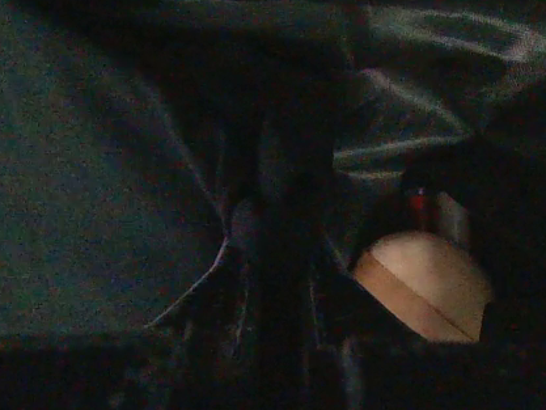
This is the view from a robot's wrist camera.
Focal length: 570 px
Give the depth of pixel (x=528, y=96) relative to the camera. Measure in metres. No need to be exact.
0.15
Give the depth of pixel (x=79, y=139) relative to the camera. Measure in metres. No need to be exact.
0.22
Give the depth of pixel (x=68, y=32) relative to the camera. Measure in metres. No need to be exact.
0.23
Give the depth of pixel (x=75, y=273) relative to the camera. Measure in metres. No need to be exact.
0.22
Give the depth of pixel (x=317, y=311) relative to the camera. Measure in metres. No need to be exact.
0.09
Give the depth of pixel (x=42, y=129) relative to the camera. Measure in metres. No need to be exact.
0.23
